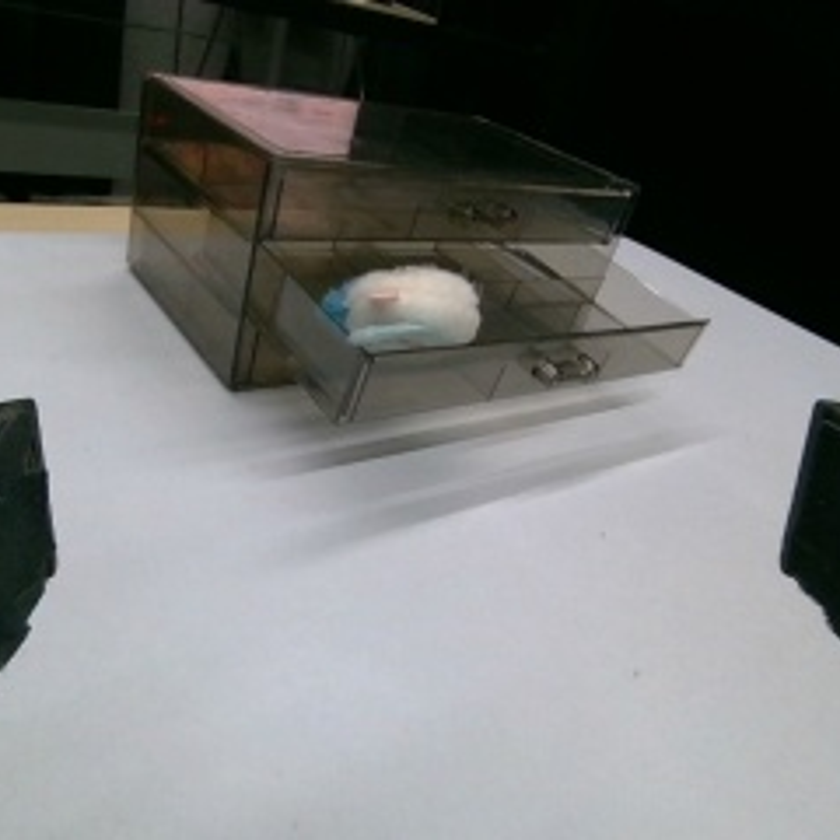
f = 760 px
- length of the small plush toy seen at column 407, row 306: 5.8 centimetres
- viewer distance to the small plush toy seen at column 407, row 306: 27.5 centimetres
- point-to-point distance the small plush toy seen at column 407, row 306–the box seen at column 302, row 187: 6.8 centimetres
